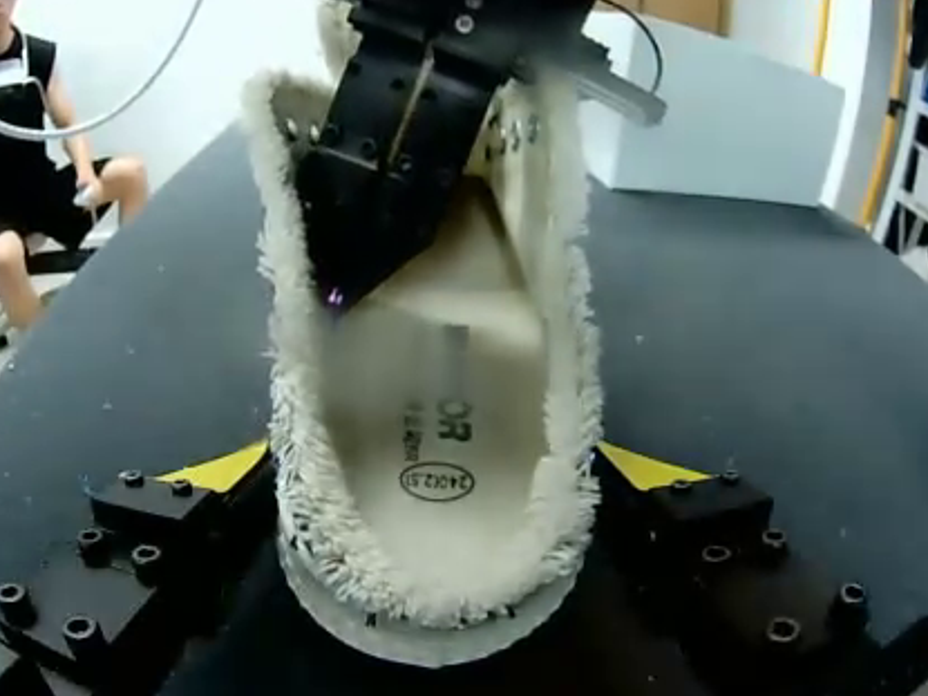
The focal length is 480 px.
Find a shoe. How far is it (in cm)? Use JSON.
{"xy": [437, 426], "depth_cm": 12.1}
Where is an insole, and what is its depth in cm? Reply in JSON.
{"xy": [437, 381], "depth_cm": 13.2}
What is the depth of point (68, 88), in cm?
122.0
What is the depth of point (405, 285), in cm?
15.5
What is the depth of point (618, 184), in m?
0.358
